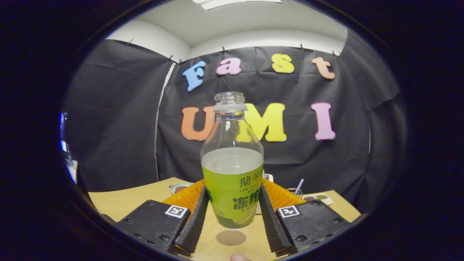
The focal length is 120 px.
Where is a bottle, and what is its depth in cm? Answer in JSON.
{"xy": [232, 151], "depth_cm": 9.8}
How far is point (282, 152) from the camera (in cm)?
63.2
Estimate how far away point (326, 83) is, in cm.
56.2
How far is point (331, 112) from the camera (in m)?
0.547
